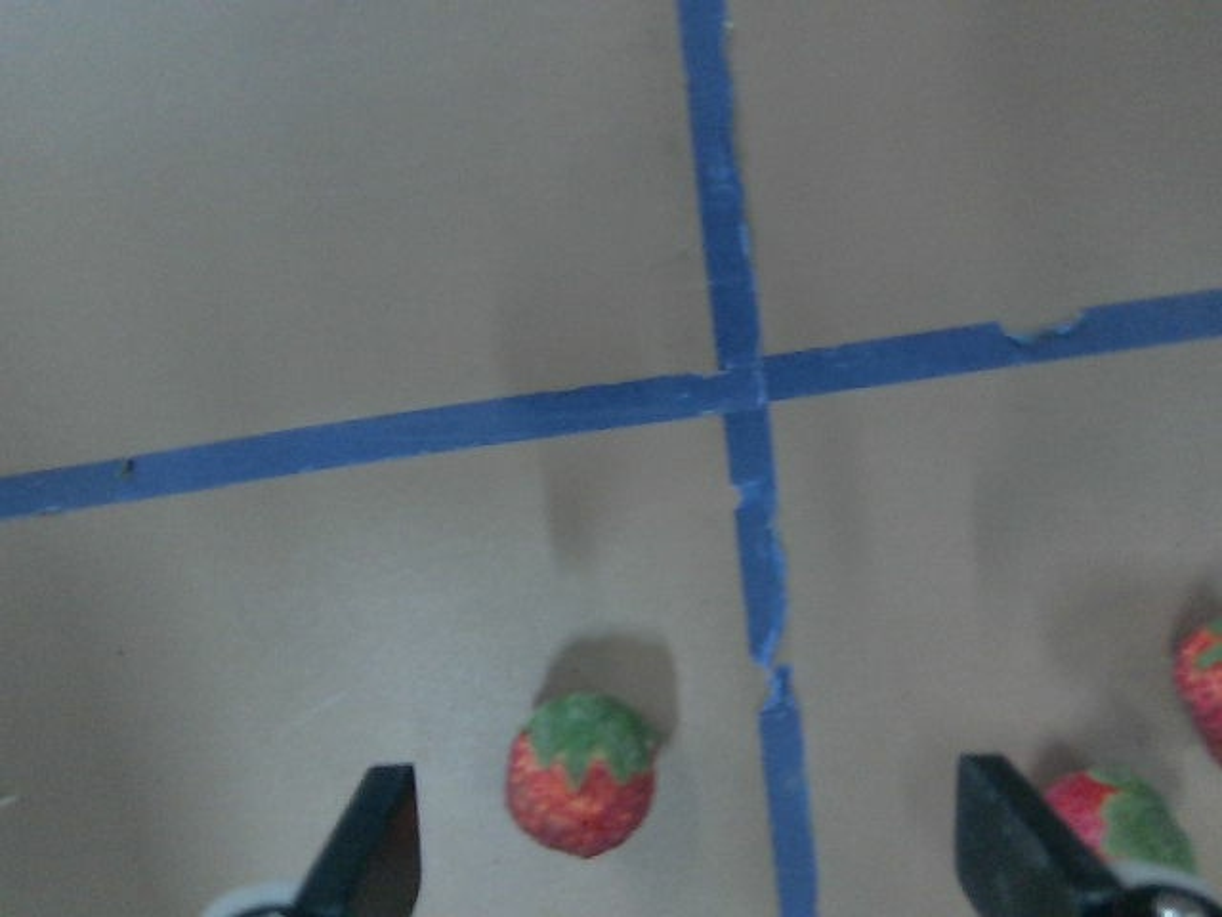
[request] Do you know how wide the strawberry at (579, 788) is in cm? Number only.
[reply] 3.0
